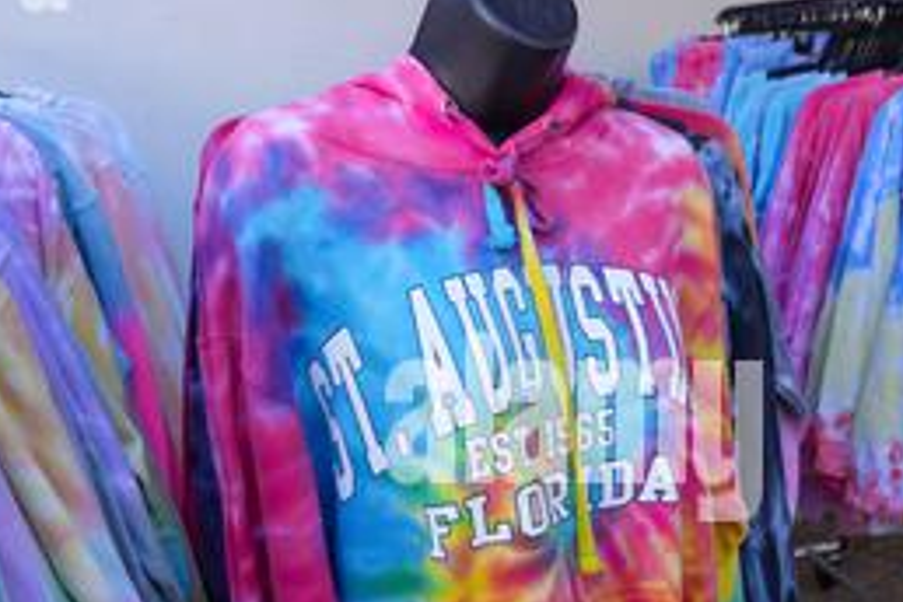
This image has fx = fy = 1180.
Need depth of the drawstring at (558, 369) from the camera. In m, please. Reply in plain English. The depth of the drawstring at (558, 369) is 0.969 metres.
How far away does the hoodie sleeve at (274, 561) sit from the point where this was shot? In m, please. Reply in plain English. From the look of it, the hoodie sleeve at (274, 561) is 0.926 metres from the camera.
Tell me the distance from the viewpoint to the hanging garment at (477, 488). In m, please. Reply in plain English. In camera coordinates, the hanging garment at (477, 488) has a depth of 0.963 metres.
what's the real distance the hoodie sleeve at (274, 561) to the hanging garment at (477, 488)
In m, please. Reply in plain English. The vector from the hoodie sleeve at (274, 561) to the hanging garment at (477, 488) has a length of 0.171 metres.
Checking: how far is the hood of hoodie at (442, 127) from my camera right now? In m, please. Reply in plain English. The range from the camera to the hood of hoodie at (442, 127) is 0.932 metres.
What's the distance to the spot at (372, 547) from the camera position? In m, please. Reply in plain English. The camera is separated from the spot at (372, 547) by 0.958 metres.
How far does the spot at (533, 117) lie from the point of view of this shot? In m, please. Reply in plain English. The camera is separated from the spot at (533, 117) by 0.970 metres.
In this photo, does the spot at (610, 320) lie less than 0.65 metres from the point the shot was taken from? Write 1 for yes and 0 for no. 0
